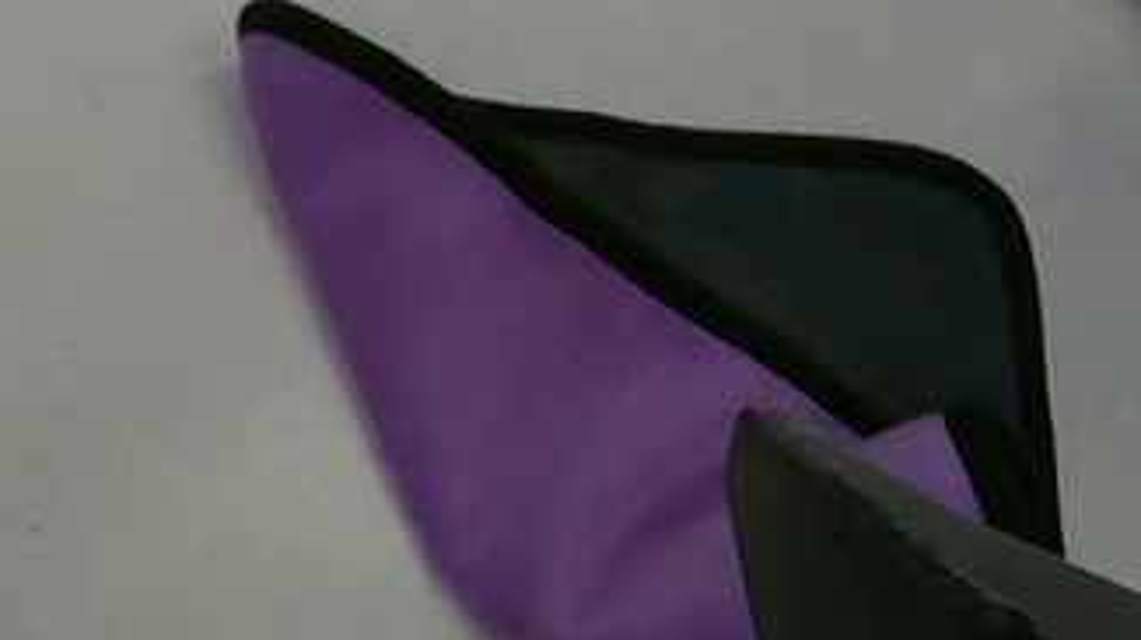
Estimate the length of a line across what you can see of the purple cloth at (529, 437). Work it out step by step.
Physical size ≈ 9.4 cm
Endpoints: (438, 564), (639, 287)
Apparent size = √((639 - 438)² + (564 - 287)²) = 342 px
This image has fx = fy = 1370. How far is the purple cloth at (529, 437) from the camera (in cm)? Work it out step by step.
Distance from the camera = focal length × physical size / apparent size = 1370 × 9.4 / 342 = 37.7 cm
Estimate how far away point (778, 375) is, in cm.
38.6
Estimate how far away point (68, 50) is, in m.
0.400
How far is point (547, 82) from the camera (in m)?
0.418
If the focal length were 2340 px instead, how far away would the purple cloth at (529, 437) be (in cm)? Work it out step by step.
Distance from the camera = focal length × physical size / apparent size = 2340 × 9.4 / 342 = 64.3 cm
